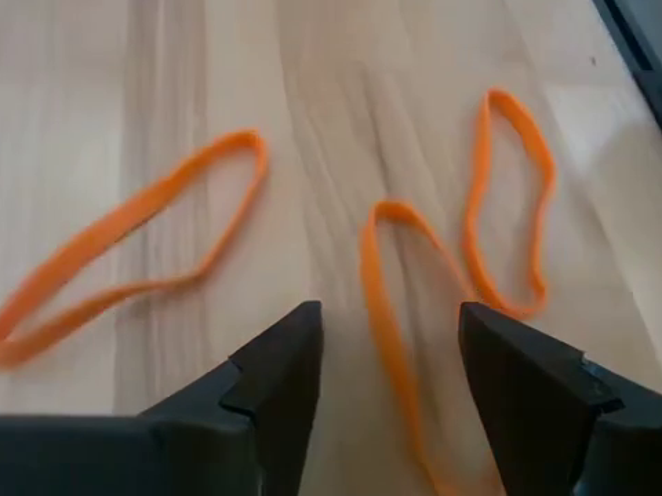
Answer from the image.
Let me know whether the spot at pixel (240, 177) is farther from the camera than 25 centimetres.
no
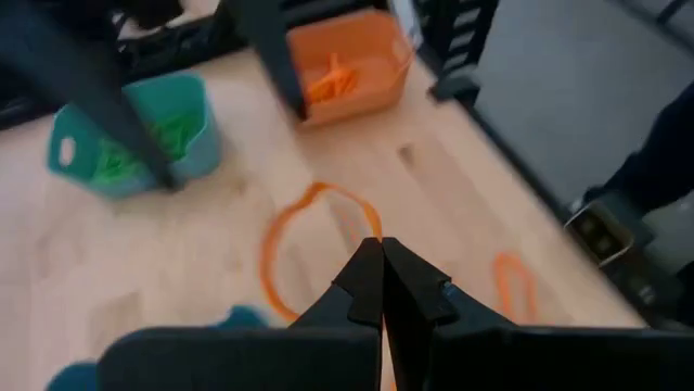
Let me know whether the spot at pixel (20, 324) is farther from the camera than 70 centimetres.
no
